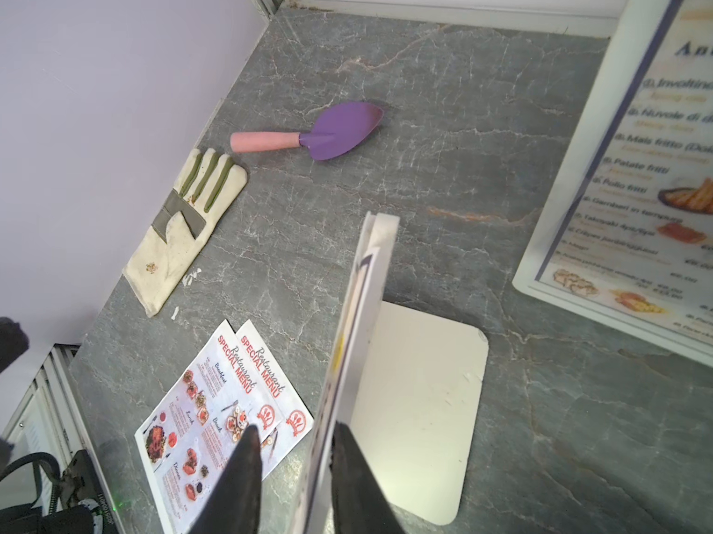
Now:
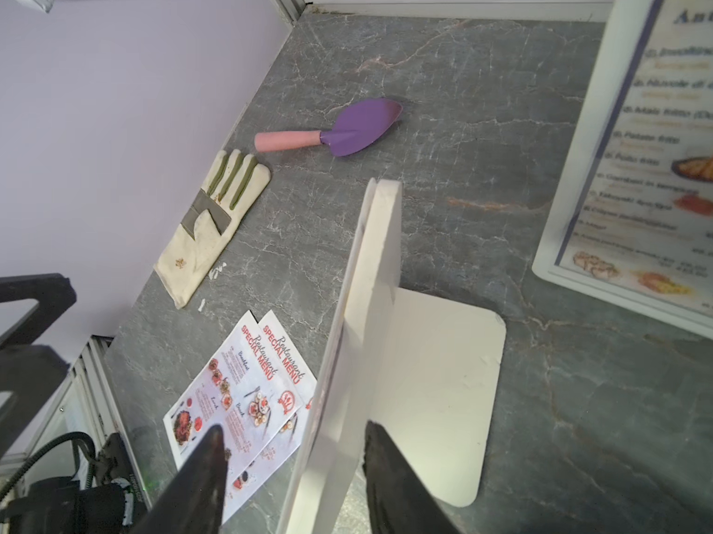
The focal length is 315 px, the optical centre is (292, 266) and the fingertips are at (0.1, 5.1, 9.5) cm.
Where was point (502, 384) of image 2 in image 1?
[483, 399]
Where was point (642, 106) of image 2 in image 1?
[635, 134]
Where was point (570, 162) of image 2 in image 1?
[558, 184]
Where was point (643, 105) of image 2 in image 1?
[636, 134]
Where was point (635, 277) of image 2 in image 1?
[613, 296]
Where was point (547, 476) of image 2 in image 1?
[527, 490]
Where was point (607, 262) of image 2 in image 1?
[586, 280]
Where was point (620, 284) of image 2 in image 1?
[598, 301]
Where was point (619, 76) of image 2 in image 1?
[615, 104]
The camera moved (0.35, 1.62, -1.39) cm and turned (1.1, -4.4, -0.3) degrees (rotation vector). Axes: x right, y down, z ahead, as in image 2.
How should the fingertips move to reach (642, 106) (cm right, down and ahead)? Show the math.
Match in image 1: (635, 134)
Lens distortion: small
With the camera's turn undone = (635, 134) rotated by (-1.1, 4.4, 0.3) degrees = (690, 131)
Shift in x = 690 - 642 = 48 px
Pixels from centre = 690 - 292 = 398 px
Depth = (focal length * move right - pixels from centre * move ahead) / shift = (315 * 0.35 - 398 * (-1.39)) / 48 = (110.25 - (-553.22)) / 48 = 663.47 / 48 = 13.8 cm
Right of the camera: about 15.4 cm
Down from the camera: about -6.6 cm
From the fingertips = (right, down, depth) - fingertips = (15.4, -6.6, 13.8) - (0.1, 5.1, 9.5) = (15.3, -11.7, 4.3) cm
Would the fingertips close on that exact spot? no
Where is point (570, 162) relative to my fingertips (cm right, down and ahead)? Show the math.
Match in image 1: (558, 184)
Lens distortion: small
With the camera's turn undone = (558, 184) rotated by (-1.1, 4.4, 0.3) degrees = (601, 186)
Shift in x = 601 - 570 = 31 px
Pixels from centre = 601 - 292 = 309 px
Depth = (focal length * move right - pixels from centre * move ahead) / shift = (315 * 0.35 - 309 * (-1.39)) / 31 = (110.25 - (-429.51)) / 31 = 539.76 / 31 = 17.4 cm
Right of the camera: about 15.4 cm
Down from the camera: about -5.3 cm
From the fingertips = (right, down, depth) - fingertips = (15.4, -5.3, 17.4) - (0.1, 5.1, 9.5) = (15.3, -10.4, 7.9) cm
Would the fingertips close on that exact spot? no
